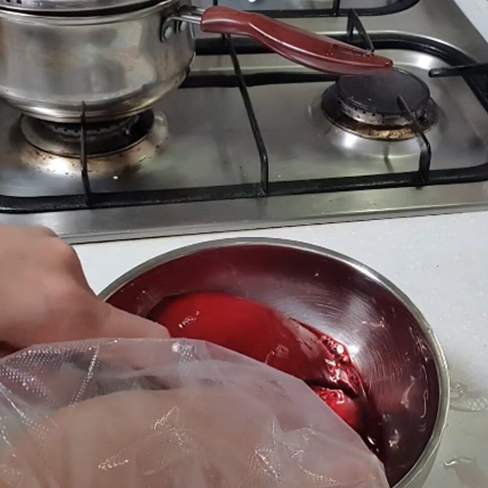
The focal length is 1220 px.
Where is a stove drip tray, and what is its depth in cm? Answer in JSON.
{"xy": [99, 144], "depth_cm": 101.6}
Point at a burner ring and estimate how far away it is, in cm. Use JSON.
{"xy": [93, 135], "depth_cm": 101.4}
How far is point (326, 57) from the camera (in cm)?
92.9
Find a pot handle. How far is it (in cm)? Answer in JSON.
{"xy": [294, 43], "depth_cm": 93.2}
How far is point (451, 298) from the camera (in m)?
0.90
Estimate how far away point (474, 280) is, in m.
0.91
